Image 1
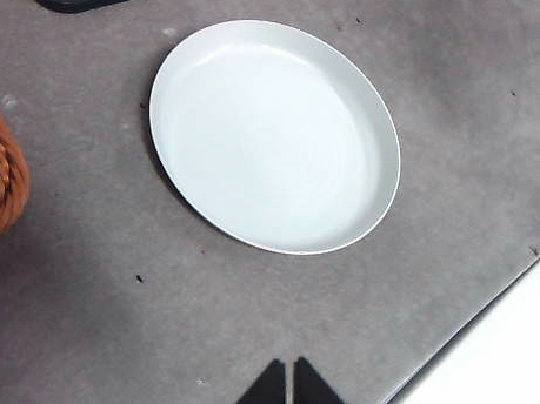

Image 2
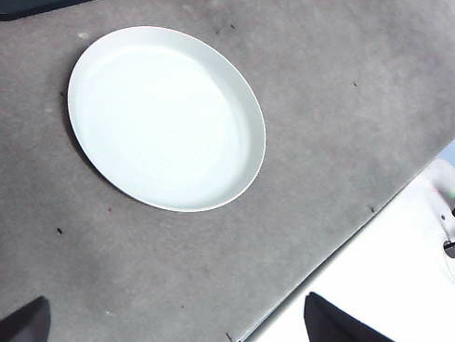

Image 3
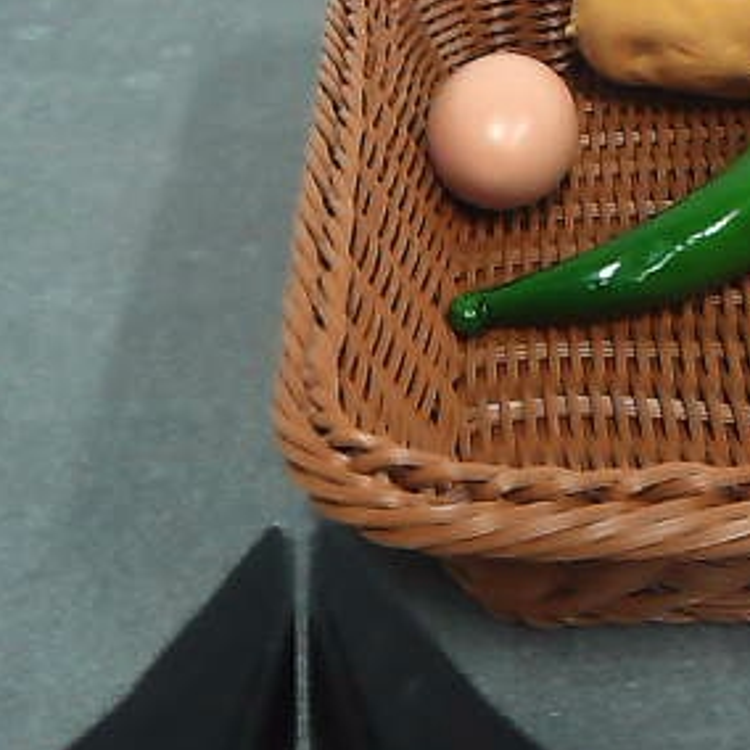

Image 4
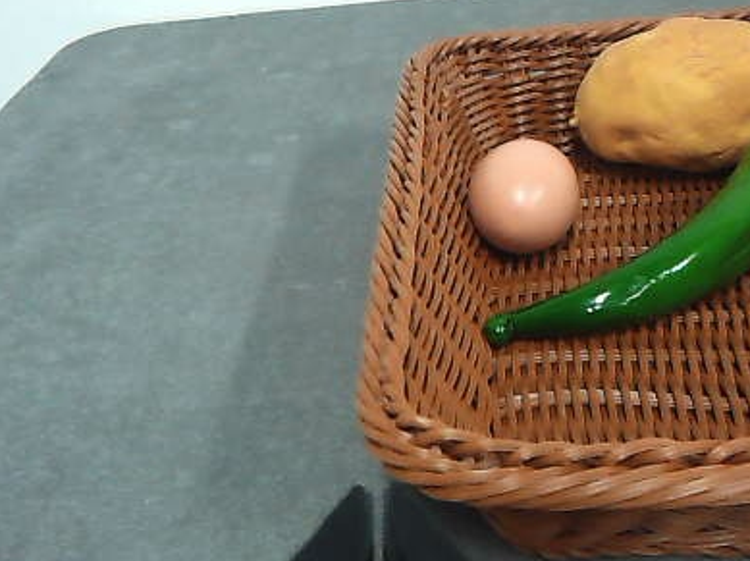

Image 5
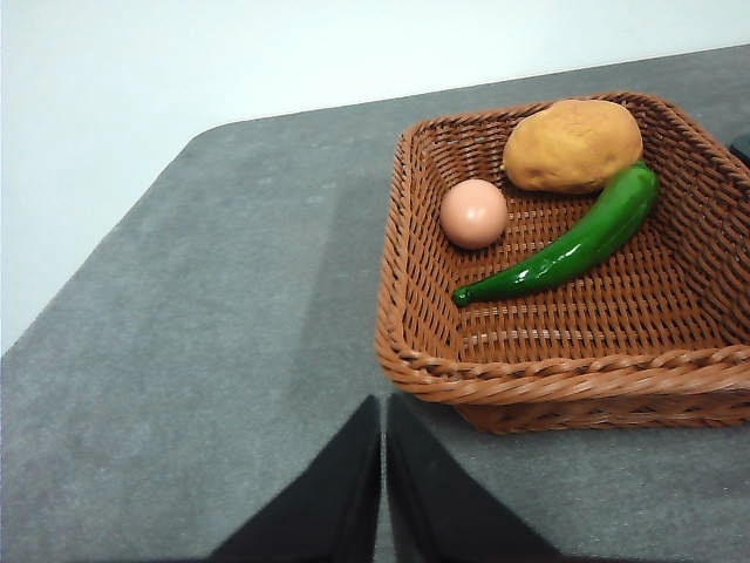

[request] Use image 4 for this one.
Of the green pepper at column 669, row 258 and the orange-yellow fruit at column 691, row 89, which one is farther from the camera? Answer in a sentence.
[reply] The orange-yellow fruit, it's more distant.
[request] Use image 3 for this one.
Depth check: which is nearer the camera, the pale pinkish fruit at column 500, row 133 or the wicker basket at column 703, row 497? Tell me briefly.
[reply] Should be the wicker basket.
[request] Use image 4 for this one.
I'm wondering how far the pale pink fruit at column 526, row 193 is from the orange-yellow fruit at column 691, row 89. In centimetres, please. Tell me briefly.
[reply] Somewhere around 8.7 cm.
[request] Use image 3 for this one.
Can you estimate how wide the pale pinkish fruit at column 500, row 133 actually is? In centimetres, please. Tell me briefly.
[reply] 4.2 cm, roughly.
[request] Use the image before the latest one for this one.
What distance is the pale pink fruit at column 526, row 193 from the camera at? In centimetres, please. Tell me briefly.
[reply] Somewhere near 33.0 cm.
